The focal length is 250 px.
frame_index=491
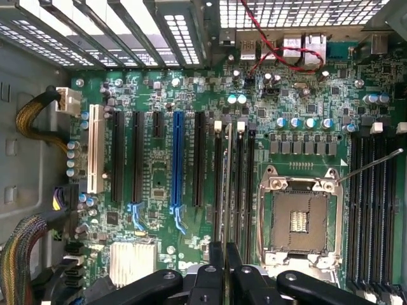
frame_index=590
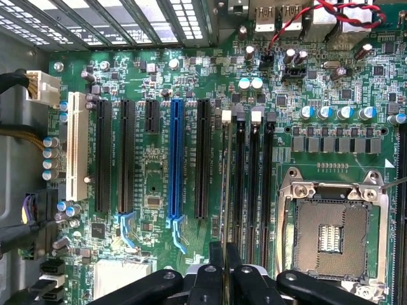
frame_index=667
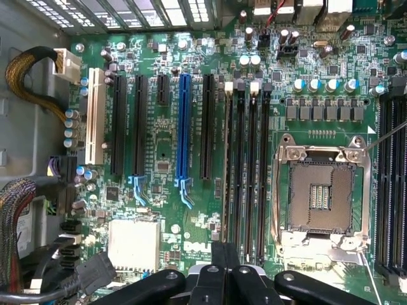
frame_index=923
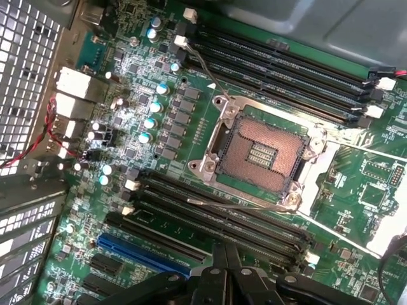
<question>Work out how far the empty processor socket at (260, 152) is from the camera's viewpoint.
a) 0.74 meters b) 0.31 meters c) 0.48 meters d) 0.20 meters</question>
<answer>d)</answer>
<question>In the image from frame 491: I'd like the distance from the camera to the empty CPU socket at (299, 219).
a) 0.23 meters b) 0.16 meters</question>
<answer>a)</answer>
